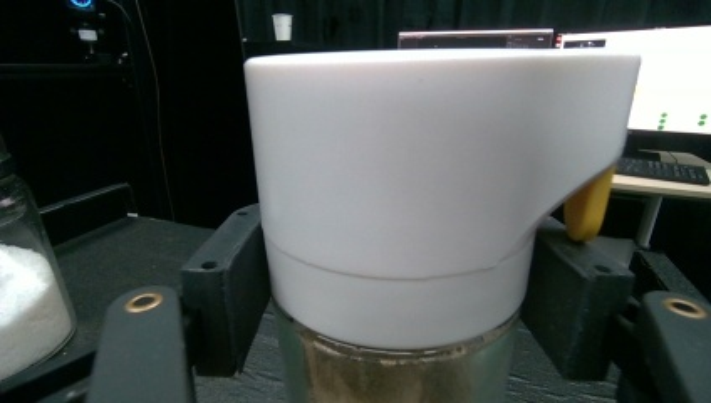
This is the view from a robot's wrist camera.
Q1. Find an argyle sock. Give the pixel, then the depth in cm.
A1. I'd need a view that shows the argyle sock, and this one doesn't.

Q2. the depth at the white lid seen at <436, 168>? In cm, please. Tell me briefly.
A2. Close to 5.6cm.

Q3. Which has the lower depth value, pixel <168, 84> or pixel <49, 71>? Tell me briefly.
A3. Pixel <49, 71>, by the look of it.

